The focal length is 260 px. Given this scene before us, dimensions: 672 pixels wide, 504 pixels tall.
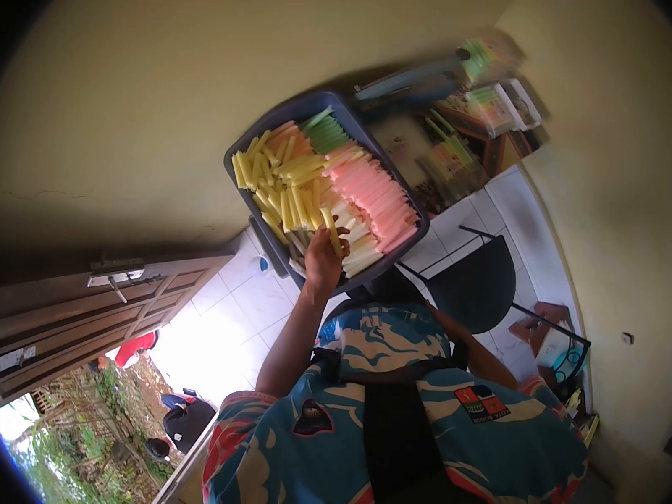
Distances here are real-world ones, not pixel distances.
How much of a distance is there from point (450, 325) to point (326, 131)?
63.4 centimetres

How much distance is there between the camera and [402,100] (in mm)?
684

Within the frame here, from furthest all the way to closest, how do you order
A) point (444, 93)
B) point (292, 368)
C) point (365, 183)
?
point (444, 93)
point (365, 183)
point (292, 368)

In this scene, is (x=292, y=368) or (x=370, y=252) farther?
(x=370, y=252)

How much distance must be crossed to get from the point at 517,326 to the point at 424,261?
2.697 feet

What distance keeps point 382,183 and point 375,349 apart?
39.0 centimetres

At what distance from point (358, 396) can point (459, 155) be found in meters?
0.761

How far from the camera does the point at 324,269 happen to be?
477 mm

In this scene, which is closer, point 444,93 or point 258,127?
point 258,127

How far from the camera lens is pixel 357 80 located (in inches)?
23.75

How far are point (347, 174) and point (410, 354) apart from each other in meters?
0.434

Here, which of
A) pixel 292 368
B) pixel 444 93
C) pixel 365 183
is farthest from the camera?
pixel 444 93

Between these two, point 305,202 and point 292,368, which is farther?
point 305,202

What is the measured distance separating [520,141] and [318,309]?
36.67 inches

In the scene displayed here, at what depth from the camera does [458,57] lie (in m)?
0.514

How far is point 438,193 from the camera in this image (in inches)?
29.11

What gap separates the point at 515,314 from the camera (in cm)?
140.6

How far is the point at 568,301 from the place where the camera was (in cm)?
112.4

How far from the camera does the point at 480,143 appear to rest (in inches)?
28.53

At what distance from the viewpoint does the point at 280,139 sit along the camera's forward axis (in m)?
0.661

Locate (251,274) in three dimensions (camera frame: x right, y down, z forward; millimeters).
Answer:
(-491, 131, 1442)

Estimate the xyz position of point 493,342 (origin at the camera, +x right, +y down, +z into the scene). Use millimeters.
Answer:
(1054, 614, 1425)

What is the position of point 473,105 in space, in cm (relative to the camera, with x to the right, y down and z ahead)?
(46.8, -51.3, 69.7)
